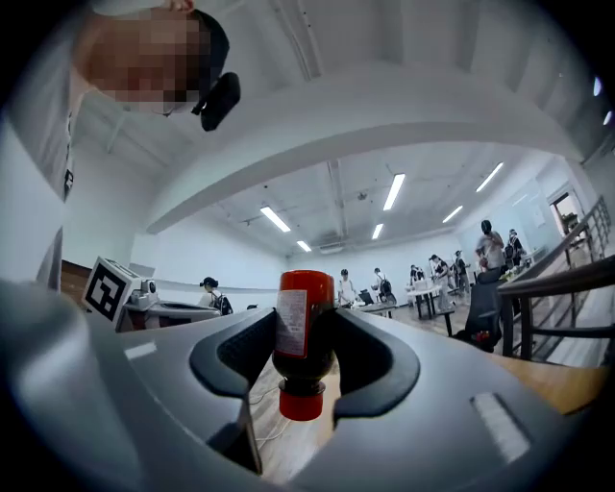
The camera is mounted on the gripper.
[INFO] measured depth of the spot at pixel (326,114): 0.95 m
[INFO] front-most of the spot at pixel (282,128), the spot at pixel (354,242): the spot at pixel (282,128)
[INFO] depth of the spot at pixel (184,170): 1.46 m
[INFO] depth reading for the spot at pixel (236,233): 4.12 m
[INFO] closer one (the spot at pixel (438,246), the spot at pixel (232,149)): the spot at pixel (232,149)
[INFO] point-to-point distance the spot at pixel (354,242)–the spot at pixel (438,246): 4.00 m
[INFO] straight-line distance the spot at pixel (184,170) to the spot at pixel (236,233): 2.80 m
